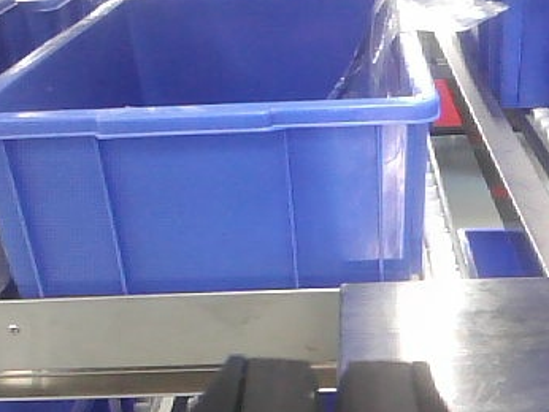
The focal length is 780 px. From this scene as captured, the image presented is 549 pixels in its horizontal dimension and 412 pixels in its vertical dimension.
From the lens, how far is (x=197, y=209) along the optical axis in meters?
0.583

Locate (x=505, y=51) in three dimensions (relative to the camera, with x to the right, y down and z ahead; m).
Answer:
(0.294, -0.197, 0.996)

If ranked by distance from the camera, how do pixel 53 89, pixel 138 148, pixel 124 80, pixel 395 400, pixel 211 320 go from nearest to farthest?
pixel 395 400 < pixel 138 148 < pixel 211 320 < pixel 53 89 < pixel 124 80

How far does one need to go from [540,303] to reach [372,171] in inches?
5.78

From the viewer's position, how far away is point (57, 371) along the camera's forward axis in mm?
648

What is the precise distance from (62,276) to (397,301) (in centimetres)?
26.5

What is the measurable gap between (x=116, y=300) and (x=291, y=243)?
146 millimetres

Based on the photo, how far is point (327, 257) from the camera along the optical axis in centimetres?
59.7

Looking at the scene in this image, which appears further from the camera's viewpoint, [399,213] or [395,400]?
[399,213]

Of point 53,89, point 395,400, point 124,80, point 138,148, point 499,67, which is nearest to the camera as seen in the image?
point 395,400

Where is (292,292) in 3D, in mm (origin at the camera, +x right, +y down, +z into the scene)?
(14, 67, 606)

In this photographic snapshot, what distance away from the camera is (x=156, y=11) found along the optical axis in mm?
960

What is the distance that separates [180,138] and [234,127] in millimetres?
41

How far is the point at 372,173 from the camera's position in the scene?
1.840ft

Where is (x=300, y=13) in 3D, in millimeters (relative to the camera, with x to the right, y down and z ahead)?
(32, -235, 961)

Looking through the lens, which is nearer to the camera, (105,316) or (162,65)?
(105,316)

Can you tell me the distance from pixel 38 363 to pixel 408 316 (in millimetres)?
314

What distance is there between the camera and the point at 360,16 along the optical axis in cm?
96.2

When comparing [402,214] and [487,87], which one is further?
[487,87]

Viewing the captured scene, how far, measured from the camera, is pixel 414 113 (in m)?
0.536

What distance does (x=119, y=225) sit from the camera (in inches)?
23.38

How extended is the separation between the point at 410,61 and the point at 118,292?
0.976ft

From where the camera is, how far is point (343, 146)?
552mm
